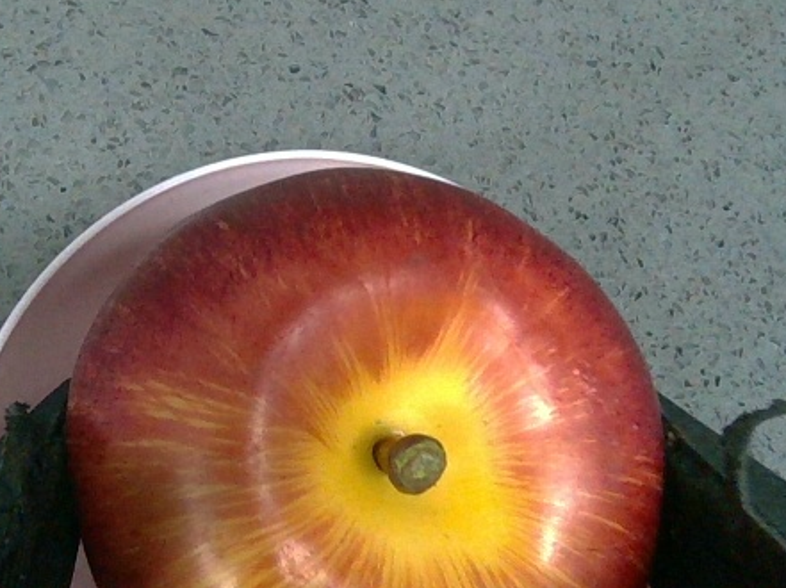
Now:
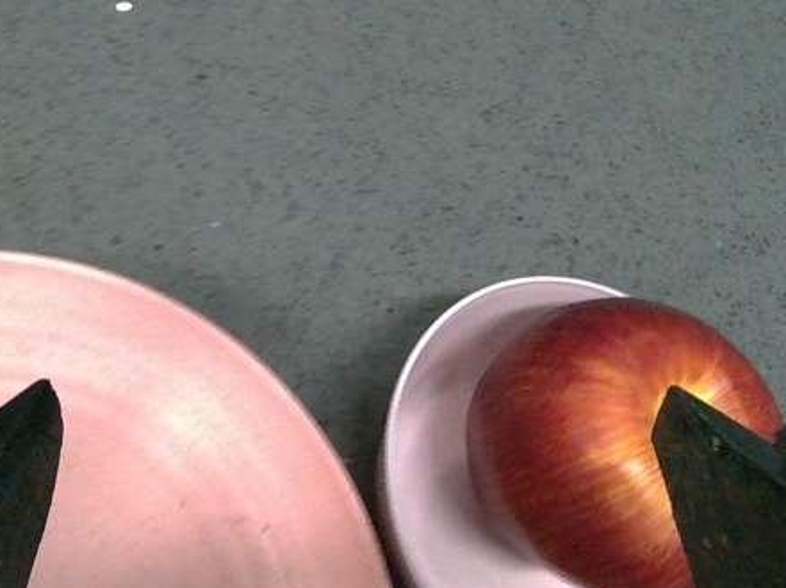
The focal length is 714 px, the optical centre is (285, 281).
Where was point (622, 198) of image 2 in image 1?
[446, 17]
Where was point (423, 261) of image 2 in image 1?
[142, 154]
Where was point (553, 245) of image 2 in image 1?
[344, 99]
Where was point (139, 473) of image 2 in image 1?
out of view
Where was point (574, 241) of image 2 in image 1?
[377, 89]
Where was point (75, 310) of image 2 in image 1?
out of view
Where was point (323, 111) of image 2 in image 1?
out of view
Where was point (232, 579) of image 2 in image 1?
out of view
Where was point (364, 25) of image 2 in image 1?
out of view
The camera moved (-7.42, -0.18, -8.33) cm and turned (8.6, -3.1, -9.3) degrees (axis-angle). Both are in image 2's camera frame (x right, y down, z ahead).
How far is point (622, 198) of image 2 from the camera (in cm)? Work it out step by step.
In image 1: (446, 17)
Lens distortion: small
With the camera's turn undone = (446, 17) rotated by (-8.6, 3.1, 9.3) degrees = (511, 161)
Disparity in x = 511 - 622 = -111 px
Pixels from centre = 511 - 285 = 226 px
Depth = (focal length * move right - pixels from centre * move ahead) / disparity = (714 * (-7.42) - 226 * (-8.33)) / (-111) = (-5297.88 - (-1882.58)) / (-111) = -3415.3 / (-111) = 30.8 cm
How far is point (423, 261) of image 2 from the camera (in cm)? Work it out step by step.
In image 1: (142, 154)
Lens distortion: small
With the camera's turn undone = (142, 154) rotated by (-8.6, 3.1, 9.3) degrees = (197, 245)
Disparity in x = 197 - 423 = -226 px
Pixels from centre = 197 - 285 = -88 px
Depth = (focal length * move right - pixels from centre * move ahead) / disparity = (714 * (-7.42) - (-88) * (-8.33)) / (-226) = (-5297.88 - 733.04) / (-226) = -6030.92 / (-226) = 26.7 cm
